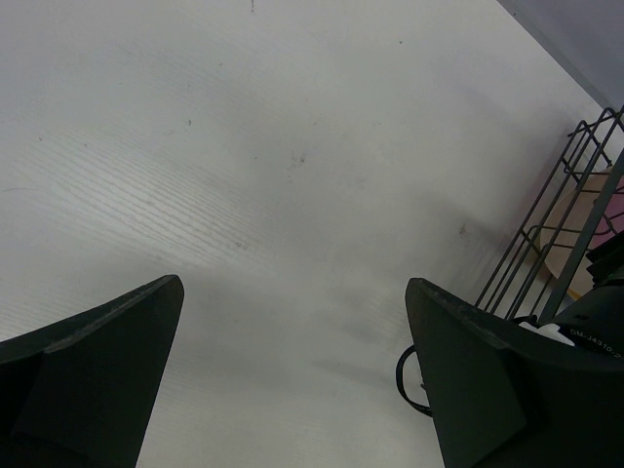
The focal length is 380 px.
Would the hand remain short of the dish rack at (521, 292) following a 8.7 inches forward move along its axis?
Answer:
No
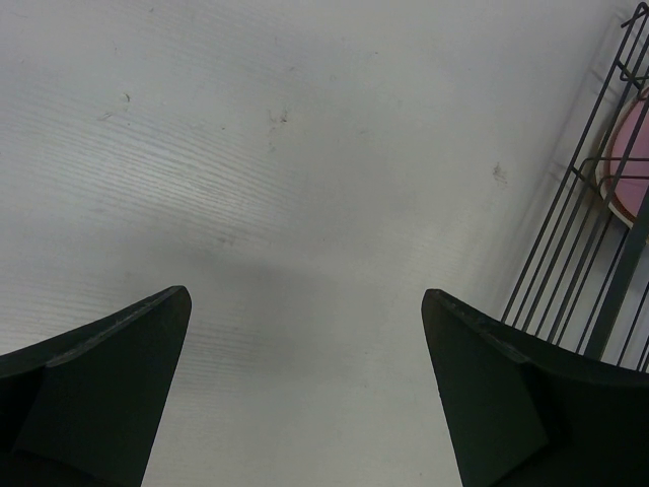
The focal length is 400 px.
Would the hand remain short of the pink plate at (630, 190) following a 20 inches forward move along its axis?
Answer:
No
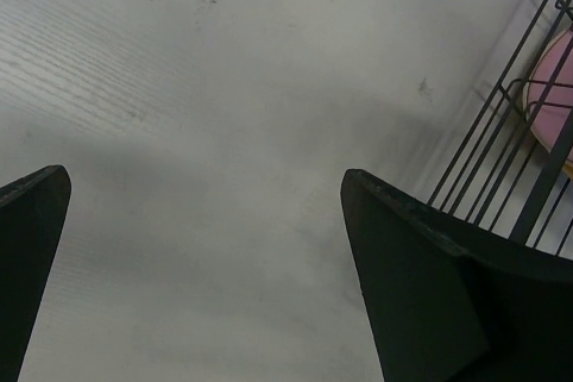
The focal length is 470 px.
Would the hand remain short of the rack at (501, 183) following a 2.3 inches forward move along its axis?
Answer:
Yes
